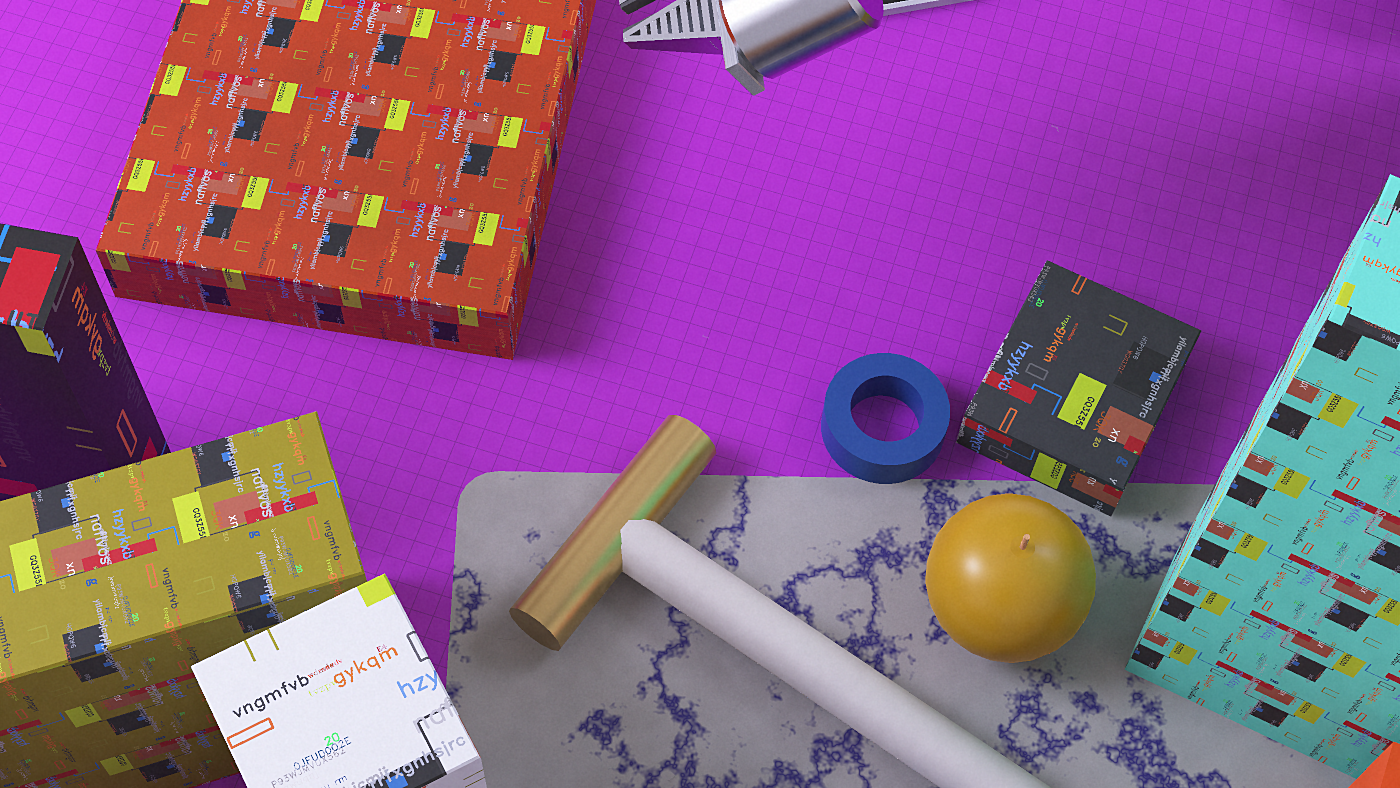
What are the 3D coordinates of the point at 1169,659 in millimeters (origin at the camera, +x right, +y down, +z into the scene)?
(189, 107, 874)

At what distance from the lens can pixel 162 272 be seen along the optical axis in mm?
942

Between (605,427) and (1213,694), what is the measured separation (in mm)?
281

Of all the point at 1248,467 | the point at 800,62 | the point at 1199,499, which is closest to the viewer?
the point at 1248,467

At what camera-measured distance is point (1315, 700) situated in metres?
0.843

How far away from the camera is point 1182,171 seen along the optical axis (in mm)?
1019

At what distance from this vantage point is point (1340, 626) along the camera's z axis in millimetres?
786

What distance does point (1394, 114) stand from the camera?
103.7 centimetres

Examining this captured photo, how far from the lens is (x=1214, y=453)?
3.119 ft

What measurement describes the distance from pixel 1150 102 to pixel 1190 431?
0.176 metres

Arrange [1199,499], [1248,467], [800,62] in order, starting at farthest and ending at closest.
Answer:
[1199,499], [800,62], [1248,467]

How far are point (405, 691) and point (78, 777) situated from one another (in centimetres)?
19.8

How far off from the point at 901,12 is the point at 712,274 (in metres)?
0.175

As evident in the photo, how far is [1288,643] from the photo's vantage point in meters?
0.815

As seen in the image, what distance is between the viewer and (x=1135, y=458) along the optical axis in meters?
0.915

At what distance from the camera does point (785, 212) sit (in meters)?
1.002

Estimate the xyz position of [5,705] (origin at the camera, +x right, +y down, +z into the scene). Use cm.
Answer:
(-23.7, 10.6, 74.0)

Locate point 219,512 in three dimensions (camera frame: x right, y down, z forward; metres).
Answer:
(-0.167, 0.041, 0.753)

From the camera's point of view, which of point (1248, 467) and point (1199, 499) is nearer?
point (1248, 467)

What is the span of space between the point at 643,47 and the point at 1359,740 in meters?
0.395

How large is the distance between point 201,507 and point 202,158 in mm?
253

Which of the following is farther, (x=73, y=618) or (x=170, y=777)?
(x=170, y=777)
